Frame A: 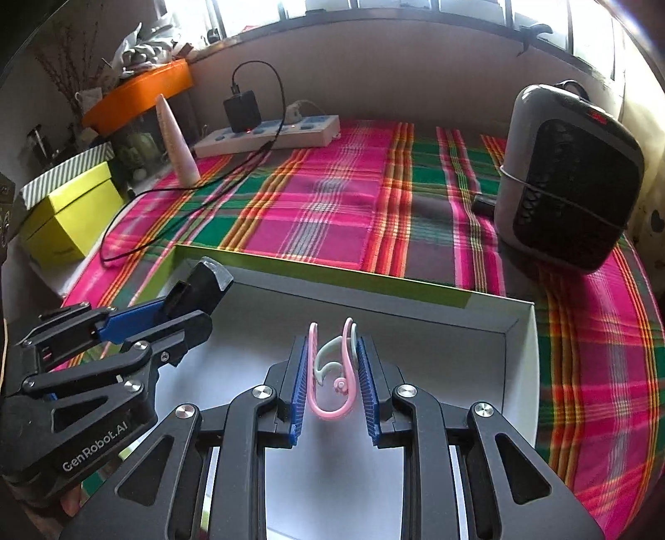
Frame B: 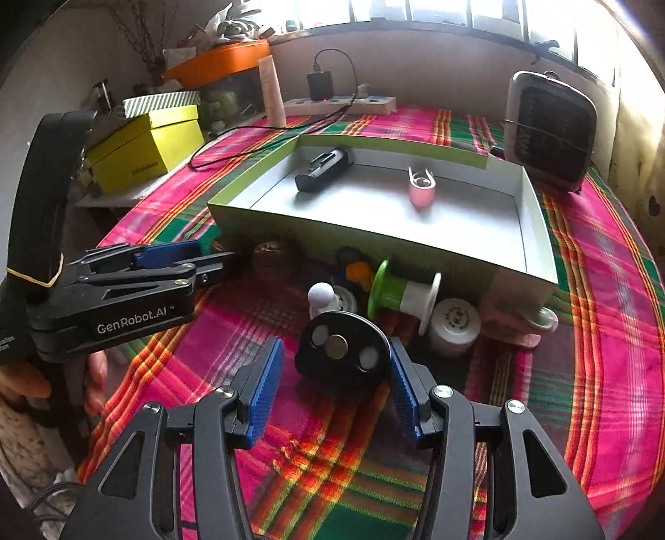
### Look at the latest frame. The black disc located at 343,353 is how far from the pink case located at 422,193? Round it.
They're about 0.15 m apart.

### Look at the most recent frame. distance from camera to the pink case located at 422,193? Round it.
Approximately 0.19 m.

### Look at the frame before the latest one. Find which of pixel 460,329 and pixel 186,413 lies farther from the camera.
That's pixel 460,329.

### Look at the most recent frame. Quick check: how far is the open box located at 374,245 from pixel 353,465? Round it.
About 0.11 m apart.

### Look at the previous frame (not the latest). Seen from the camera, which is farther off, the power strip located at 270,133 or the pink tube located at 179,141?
The power strip is the more distant one.

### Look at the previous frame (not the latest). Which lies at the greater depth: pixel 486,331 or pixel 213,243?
Pixel 213,243 is more distant.

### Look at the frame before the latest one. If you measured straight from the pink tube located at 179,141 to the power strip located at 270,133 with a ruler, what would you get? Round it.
That's roughly 0.13 m.

